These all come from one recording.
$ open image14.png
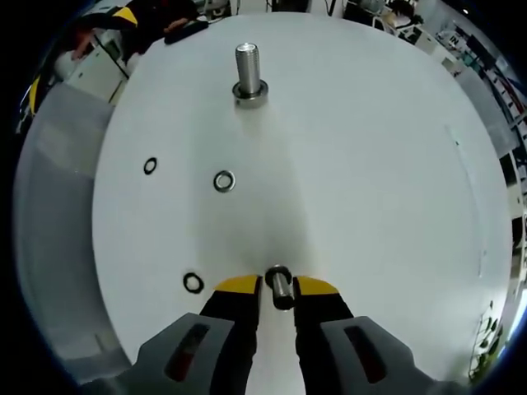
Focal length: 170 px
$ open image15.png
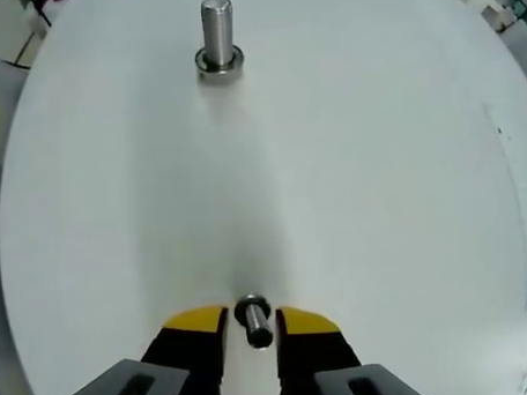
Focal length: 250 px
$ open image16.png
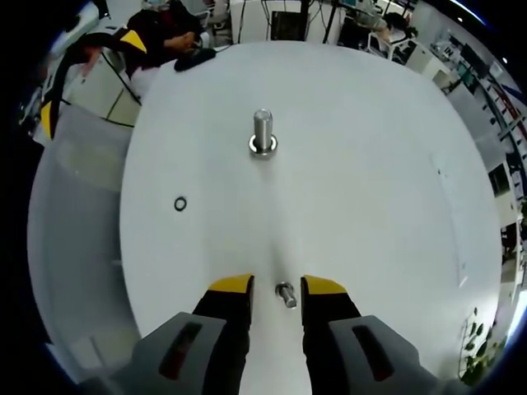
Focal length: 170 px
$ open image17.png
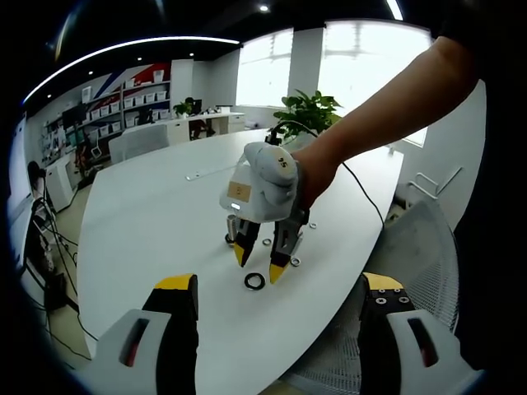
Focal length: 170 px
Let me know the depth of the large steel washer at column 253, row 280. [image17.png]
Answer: 266 millimetres.
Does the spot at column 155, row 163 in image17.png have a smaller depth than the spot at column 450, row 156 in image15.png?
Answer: No.
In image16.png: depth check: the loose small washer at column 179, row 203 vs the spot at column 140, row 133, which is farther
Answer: The spot at column 140, row 133.
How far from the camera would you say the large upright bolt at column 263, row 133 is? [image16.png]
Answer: 177 millimetres.
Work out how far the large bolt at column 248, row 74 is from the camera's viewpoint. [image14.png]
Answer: 122 millimetres.
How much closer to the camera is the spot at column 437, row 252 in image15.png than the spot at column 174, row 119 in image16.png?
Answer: 85 millimetres.
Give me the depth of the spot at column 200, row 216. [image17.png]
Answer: 395 millimetres.
